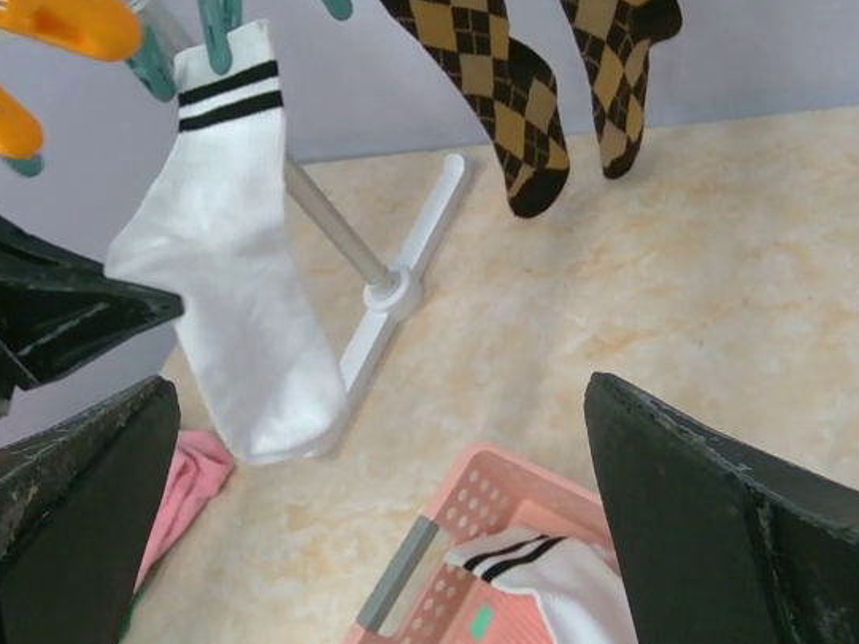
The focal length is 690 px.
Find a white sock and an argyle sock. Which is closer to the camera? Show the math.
White sock: pixel (199, 248), depth ≈ 35.5 cm
Argyle sock: pixel (442, 0), depth ≈ 50.0 cm
Depths: 35.5 < 50.0
Answer: white sock
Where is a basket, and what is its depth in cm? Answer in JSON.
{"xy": [424, 611], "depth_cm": 46.7}
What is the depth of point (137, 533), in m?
0.123
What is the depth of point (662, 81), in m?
0.651
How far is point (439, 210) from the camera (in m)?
0.747
